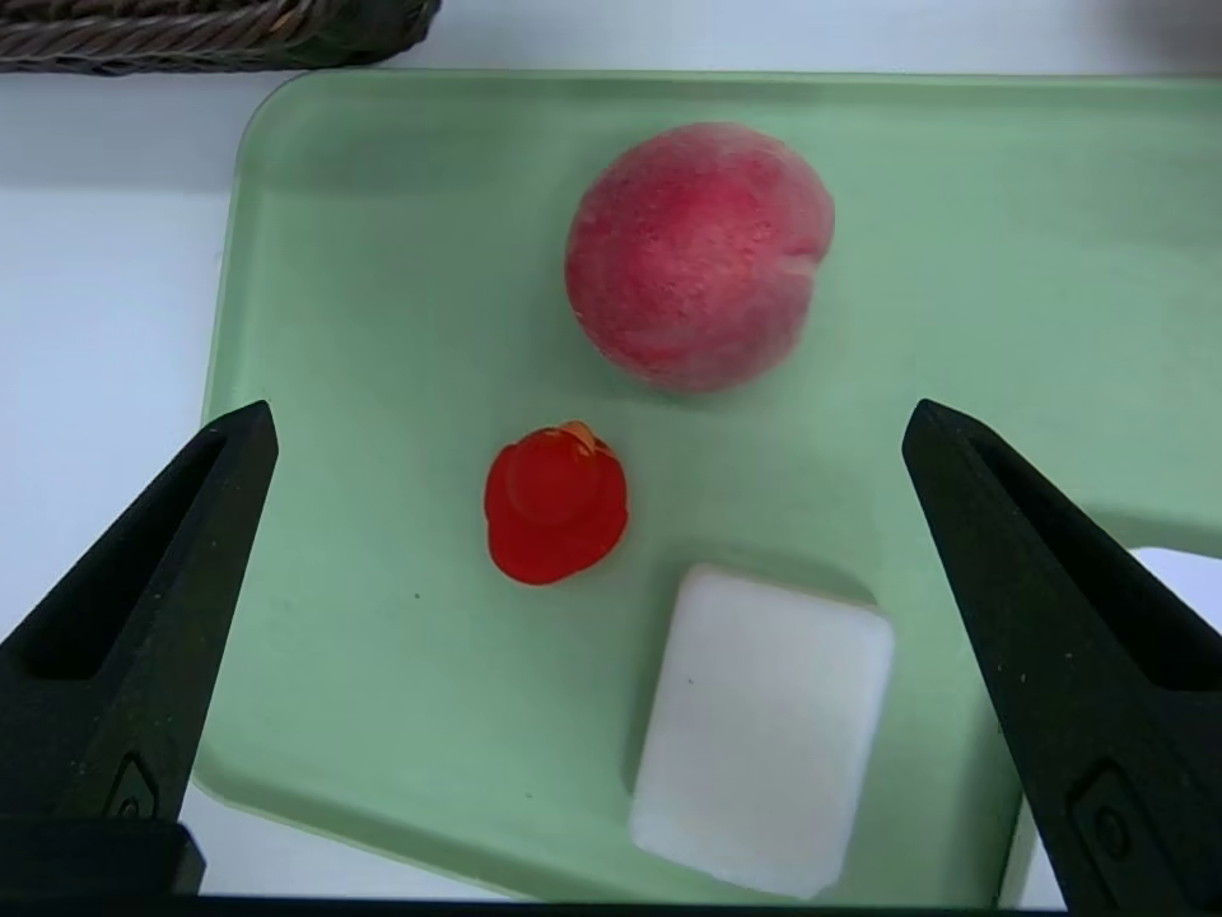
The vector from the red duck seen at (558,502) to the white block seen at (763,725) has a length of 0.08 m.
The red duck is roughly 0.05 m across.
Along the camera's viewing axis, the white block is 0.23 m out.
